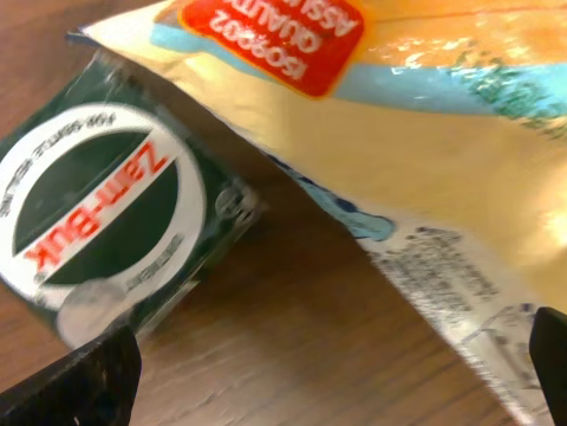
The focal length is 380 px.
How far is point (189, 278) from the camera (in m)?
0.112
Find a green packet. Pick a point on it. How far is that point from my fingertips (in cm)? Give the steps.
Where the fingertips would meet: at (324, 352), depth ≈ 9.5 cm
Green packet: at (98, 205), depth ≈ 10.5 cm
Ahead = object depth - fingertip depth = 10.5 - 9.5 = 1.0 cm
Right of the fingertips ≈ -6.2 cm
Down from the fingertips ≈ -3.7 cm
Total distance = √(ahead² + right² + down²) = √(1.0² + (-6.2)² + (-3.7)²) = 7.3 cm
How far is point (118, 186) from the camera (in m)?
0.106
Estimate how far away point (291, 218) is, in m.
0.133
